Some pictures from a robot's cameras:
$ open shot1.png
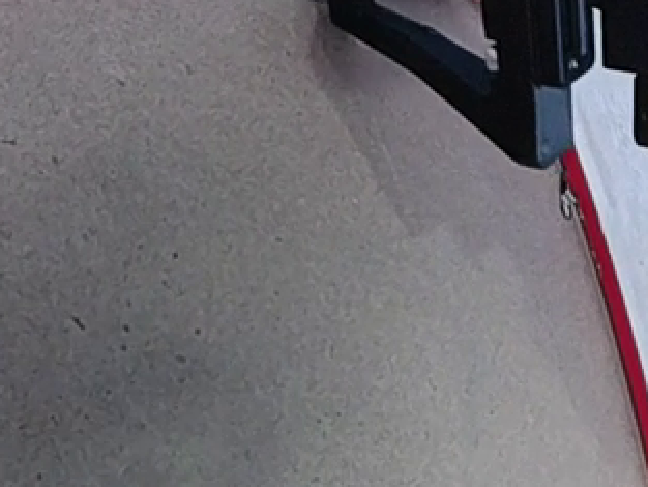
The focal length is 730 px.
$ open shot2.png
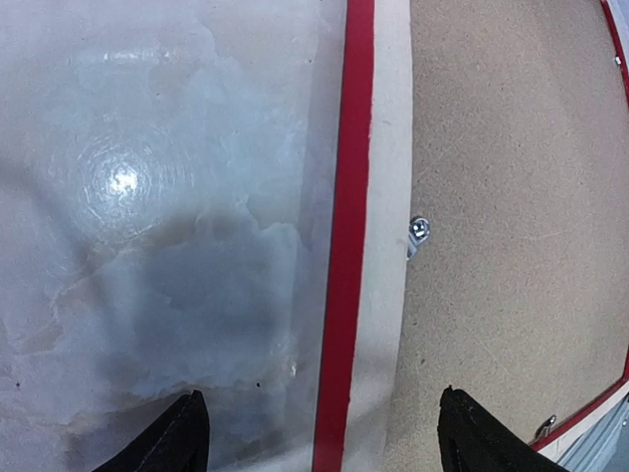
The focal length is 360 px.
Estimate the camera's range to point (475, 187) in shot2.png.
12.6 cm
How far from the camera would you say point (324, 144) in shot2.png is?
11.2 cm
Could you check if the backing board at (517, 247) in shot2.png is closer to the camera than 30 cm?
yes
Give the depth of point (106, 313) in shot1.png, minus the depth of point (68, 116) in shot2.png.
4.6 cm
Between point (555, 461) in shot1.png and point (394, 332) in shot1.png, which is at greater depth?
point (555, 461) in shot1.png
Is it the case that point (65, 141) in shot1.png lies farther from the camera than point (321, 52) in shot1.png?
no
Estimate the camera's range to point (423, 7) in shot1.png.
25.1 cm
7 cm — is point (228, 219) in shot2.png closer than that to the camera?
no
